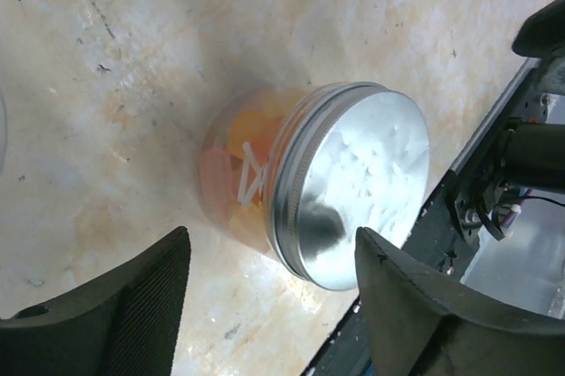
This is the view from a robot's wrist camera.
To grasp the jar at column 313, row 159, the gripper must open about 0.07 m.
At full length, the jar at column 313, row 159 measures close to 0.10 m.
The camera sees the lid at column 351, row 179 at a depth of 0.14 m.
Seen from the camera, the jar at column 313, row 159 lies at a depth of 0.13 m.
